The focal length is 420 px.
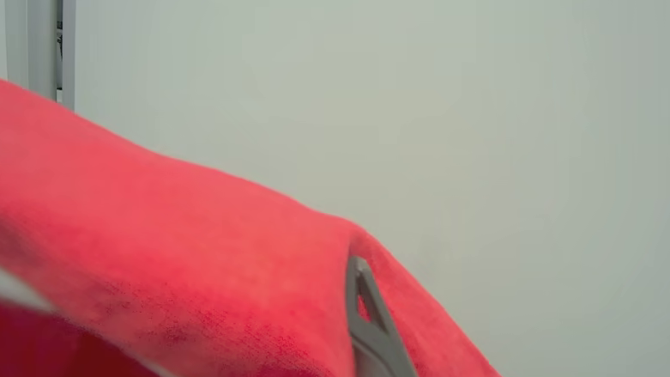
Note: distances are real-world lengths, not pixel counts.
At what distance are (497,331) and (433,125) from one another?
0.279 meters

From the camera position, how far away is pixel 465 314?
54.6cm

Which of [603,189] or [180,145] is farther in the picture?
[180,145]

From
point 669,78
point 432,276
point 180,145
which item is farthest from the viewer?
point 180,145

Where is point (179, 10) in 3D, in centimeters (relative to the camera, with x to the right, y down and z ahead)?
(-20.8, -23.7, 58.0)

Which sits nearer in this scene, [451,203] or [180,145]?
[451,203]

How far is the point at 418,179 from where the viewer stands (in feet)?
1.762

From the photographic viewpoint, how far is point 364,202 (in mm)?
562

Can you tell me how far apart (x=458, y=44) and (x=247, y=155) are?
30.4 cm

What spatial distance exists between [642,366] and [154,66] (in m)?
0.752

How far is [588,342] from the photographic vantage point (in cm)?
50.9

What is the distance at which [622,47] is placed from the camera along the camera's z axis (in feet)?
1.481

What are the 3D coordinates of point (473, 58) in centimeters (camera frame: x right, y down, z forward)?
(15.6, -14.5, 49.2)

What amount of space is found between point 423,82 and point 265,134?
0.712 ft

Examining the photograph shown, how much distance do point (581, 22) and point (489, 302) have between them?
1.097 feet

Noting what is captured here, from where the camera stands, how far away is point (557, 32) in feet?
1.526

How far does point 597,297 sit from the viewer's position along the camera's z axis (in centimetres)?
50.0

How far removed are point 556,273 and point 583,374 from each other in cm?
14.1

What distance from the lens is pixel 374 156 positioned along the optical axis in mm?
547

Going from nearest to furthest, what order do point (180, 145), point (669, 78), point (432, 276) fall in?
point (669, 78) → point (432, 276) → point (180, 145)

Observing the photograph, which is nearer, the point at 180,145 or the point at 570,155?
the point at 570,155

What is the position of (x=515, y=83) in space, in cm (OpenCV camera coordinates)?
(20.1, -11.6, 48.6)

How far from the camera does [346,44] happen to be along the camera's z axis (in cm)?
52.8
